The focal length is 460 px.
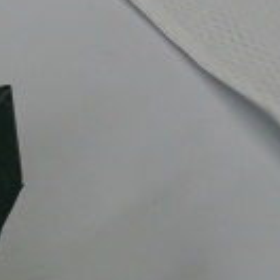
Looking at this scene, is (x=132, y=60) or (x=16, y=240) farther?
(x=132, y=60)

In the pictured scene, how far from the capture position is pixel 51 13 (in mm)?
264

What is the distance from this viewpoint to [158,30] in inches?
10.40

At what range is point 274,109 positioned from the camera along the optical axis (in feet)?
0.77

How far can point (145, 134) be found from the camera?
0.22 metres

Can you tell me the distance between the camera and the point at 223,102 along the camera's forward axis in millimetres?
235

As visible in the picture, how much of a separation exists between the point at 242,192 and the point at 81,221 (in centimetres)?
7.2

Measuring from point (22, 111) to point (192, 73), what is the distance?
9.1 centimetres

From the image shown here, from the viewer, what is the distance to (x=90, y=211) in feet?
0.64

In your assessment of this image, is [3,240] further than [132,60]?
No

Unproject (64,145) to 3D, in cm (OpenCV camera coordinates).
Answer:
(-3.5, 0.2, 21.2)

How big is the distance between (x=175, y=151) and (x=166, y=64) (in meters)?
0.06

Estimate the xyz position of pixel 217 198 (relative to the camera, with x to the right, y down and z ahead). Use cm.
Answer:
(3.4, 2.6, 20.3)

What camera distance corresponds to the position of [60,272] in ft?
0.59

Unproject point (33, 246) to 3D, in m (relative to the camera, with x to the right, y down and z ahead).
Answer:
(-0.043, 0.043, 0.183)

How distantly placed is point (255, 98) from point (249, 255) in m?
0.09

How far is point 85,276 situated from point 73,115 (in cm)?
7.9

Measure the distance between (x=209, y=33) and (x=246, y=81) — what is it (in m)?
0.04

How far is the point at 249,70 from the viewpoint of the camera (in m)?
0.25

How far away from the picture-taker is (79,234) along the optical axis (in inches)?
7.41
